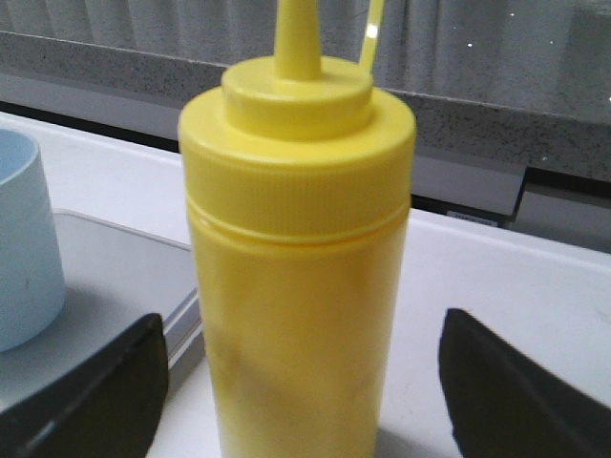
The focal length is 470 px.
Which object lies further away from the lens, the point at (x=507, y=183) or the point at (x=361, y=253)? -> point at (x=507, y=183)
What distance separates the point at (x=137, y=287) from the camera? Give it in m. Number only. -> 0.251
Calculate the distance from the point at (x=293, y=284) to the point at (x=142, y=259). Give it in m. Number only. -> 0.184
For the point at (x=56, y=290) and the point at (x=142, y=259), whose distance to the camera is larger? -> point at (x=142, y=259)
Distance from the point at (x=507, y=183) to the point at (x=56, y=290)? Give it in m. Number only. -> 0.307
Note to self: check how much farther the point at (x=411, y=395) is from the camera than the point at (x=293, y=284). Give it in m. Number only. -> 0.128
